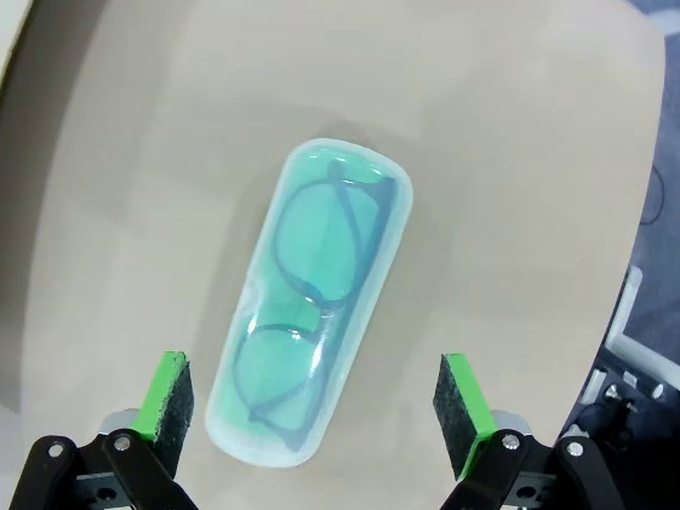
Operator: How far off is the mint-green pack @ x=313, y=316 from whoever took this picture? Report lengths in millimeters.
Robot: About 213 millimeters.
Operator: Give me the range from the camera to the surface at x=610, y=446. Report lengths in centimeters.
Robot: The depth is 120.9 centimeters.
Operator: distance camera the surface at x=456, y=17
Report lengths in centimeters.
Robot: 20.7 centimeters.
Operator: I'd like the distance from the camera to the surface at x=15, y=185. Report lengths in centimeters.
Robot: Approximately 19.3 centimeters.
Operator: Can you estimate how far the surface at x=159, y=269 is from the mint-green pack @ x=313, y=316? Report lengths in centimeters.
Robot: Best guess: 8.3 centimeters.
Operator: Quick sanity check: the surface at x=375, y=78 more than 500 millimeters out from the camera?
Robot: no
